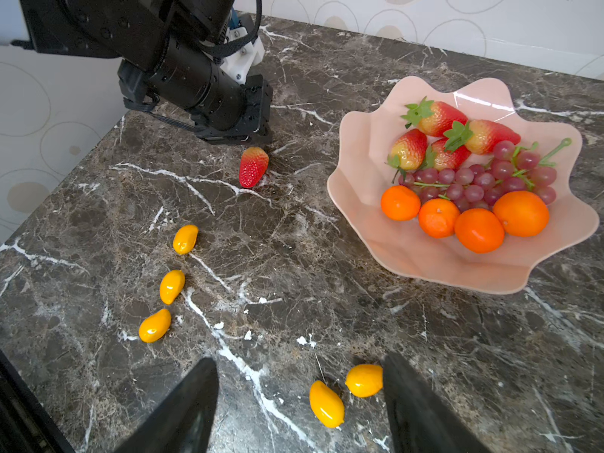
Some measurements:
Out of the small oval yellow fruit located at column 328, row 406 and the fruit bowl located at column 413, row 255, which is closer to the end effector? The small oval yellow fruit.
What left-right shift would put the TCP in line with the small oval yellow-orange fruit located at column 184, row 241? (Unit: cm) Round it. Left 15 centimeters.
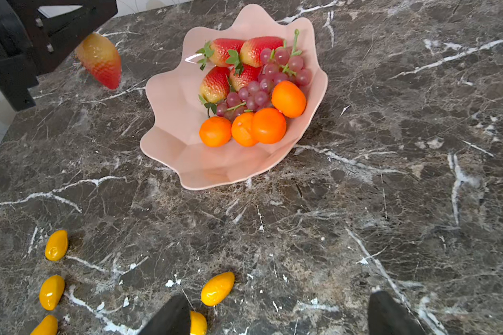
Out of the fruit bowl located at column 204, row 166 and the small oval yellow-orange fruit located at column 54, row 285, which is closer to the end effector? The fruit bowl.
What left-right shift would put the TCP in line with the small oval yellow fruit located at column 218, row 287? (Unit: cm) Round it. Left 6 centimeters.
